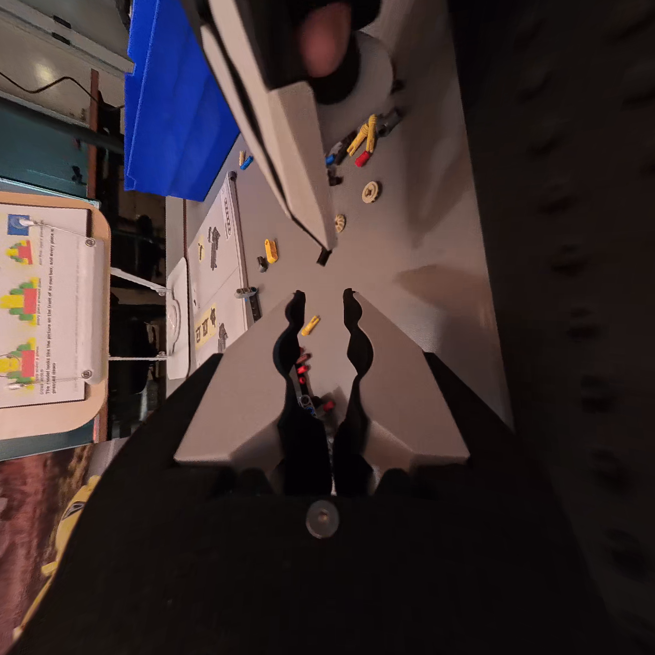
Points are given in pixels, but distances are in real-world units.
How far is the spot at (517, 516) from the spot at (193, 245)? ~20.4 inches
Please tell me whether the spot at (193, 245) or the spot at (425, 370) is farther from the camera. the spot at (193, 245)
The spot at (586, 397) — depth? ~3.3 inches
